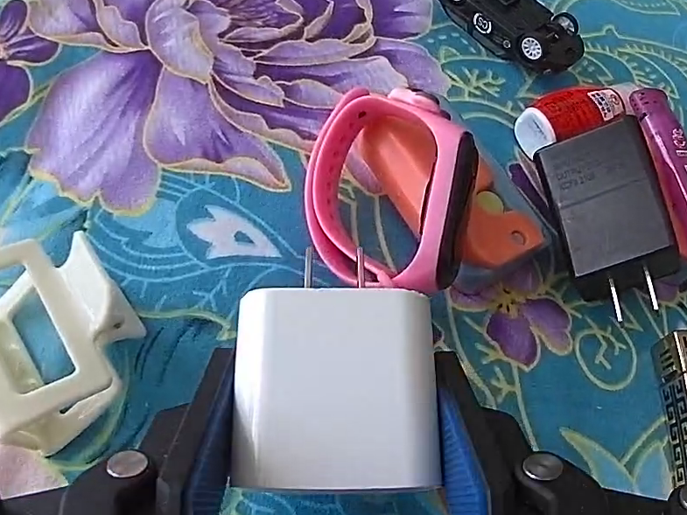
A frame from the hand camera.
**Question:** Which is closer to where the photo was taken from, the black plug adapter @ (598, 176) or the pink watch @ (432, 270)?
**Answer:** The pink watch

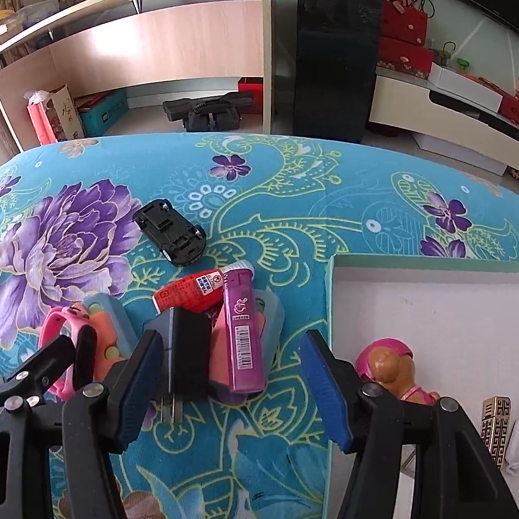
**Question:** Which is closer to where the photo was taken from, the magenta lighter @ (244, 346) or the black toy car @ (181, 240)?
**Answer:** The magenta lighter

